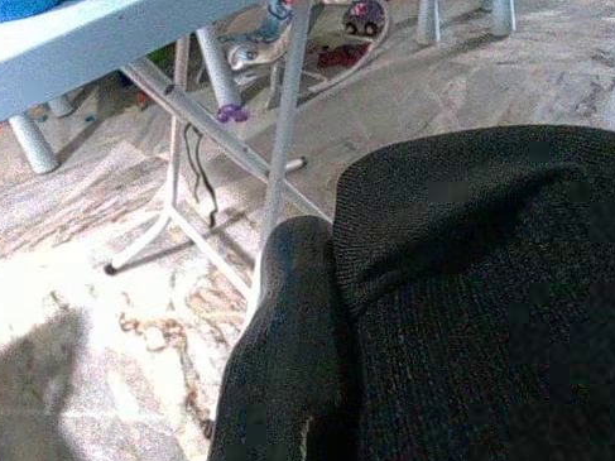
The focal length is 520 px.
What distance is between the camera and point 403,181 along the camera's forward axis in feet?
0.262

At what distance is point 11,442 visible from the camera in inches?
37.73

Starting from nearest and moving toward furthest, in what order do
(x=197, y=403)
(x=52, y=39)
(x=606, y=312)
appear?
(x=606, y=312) < (x=52, y=39) < (x=197, y=403)

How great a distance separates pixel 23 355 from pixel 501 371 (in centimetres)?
124.5

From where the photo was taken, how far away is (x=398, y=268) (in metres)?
0.070

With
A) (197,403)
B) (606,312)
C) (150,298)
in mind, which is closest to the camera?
(606,312)

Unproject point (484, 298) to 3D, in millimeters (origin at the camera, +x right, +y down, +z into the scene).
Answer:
(23, 9, 66)

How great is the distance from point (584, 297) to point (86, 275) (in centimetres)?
132.1

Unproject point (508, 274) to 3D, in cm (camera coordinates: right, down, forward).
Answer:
(2.6, 0.6, 6.7)

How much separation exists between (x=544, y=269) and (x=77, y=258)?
4.538 ft

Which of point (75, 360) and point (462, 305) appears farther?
point (75, 360)

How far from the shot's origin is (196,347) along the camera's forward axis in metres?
1.034

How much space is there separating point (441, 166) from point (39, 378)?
116.8 centimetres

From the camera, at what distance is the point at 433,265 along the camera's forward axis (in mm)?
70

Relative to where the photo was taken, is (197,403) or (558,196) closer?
(558,196)

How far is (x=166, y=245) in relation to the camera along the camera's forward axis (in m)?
1.270

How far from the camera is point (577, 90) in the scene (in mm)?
1432

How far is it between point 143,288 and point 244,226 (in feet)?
0.900

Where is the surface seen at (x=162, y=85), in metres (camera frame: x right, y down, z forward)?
(-0.198, -0.199, 0.705)

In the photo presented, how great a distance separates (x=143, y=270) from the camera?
4.011ft

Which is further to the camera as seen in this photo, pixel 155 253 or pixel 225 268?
pixel 155 253

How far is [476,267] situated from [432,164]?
19mm

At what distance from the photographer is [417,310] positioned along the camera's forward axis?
0.067m
